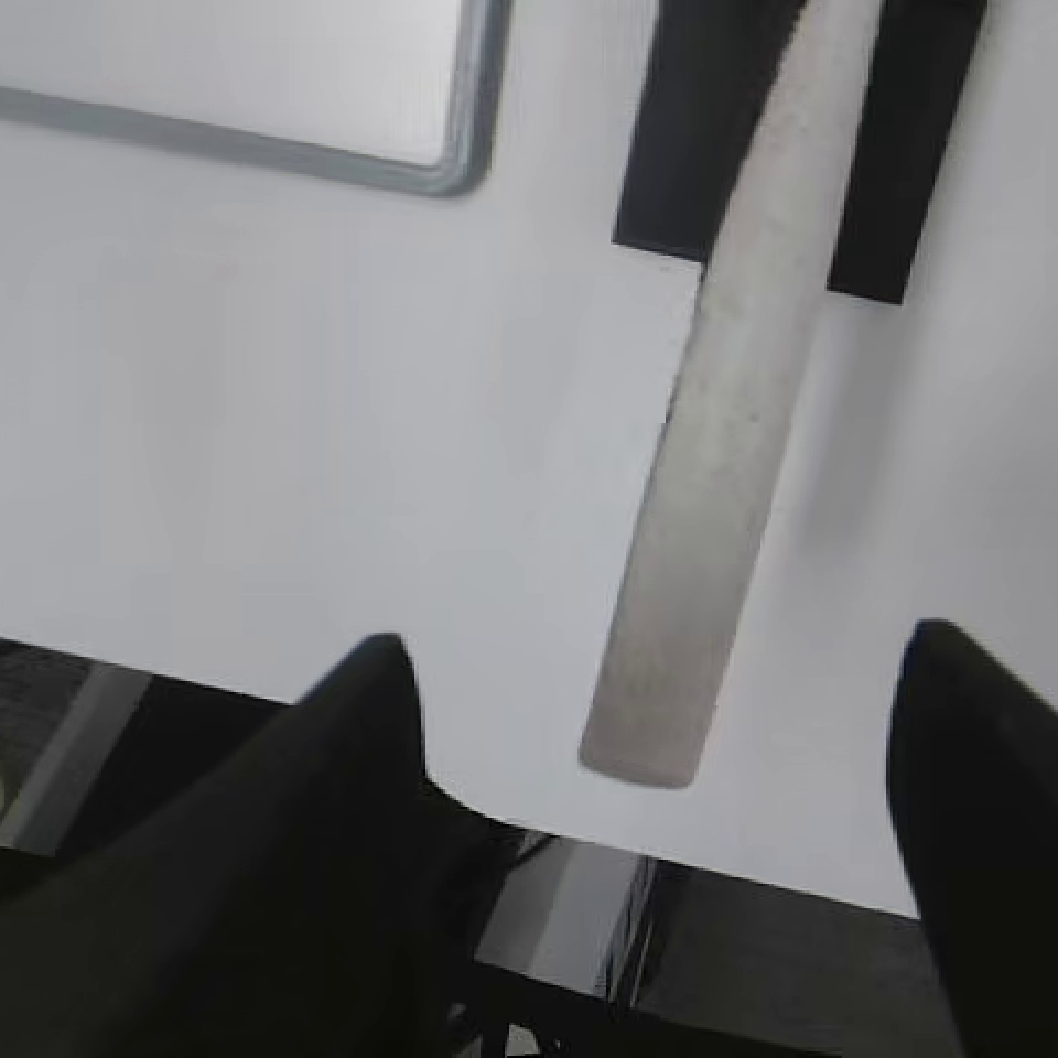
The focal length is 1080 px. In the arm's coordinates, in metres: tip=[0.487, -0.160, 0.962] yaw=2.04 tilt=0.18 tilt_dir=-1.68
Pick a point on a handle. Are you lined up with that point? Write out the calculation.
Handle: pixel (732, 419)
Going straight down, the gripper lands at: (692, 580)
Offset right in the picture ≈ 0.005 m
Offset up in the picture ≈ 0.023 m
Picture right, in the arm's axes = (cos(yaw), sin(yaw)) = (cos(2.04), sin(2.04)) = (-0.452, 0.892)
Picture up, in the arm's axes = (-sin(yaw), cos(yaw)) = (-0.892, -0.452)
Move = offset right × picture right + offset up × picture up = 0.005 × (-0.452, 0.892) + 0.023 × (-0.892, -0.452) = (-0.023, -0.006) m
New position = tip + move = (0.487, -0.160) + (-0.023, -0.006) = (0.464, -0.166) m
Distance to move = √((-0.023)² + (-0.006)²) = 0.024 m
Lined up (within 0.02 m)? 0.024 ≥ 0.02, so no
